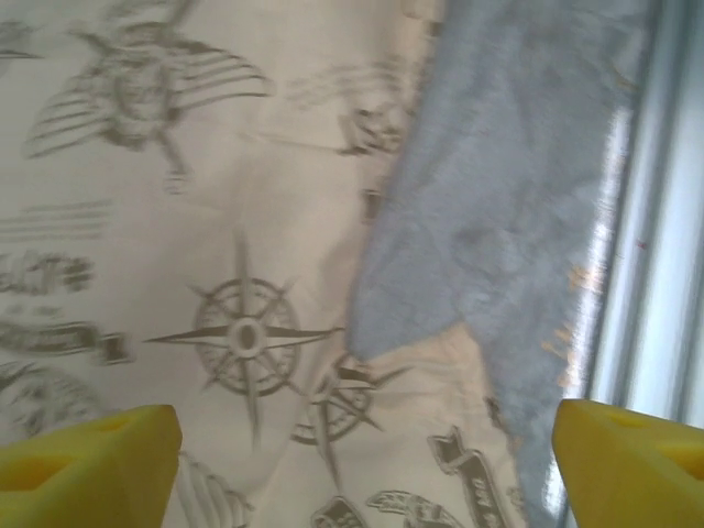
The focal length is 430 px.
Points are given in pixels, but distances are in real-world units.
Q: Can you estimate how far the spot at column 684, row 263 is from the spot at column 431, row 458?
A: 179 millimetres.
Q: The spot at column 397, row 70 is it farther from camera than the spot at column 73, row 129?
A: No.
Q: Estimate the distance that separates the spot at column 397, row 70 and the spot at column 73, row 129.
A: 246 millimetres.
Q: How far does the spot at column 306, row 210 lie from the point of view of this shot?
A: 279 millimetres.
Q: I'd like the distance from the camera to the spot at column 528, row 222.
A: 254 millimetres.
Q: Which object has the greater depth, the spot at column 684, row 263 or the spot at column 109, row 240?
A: The spot at column 109, row 240.
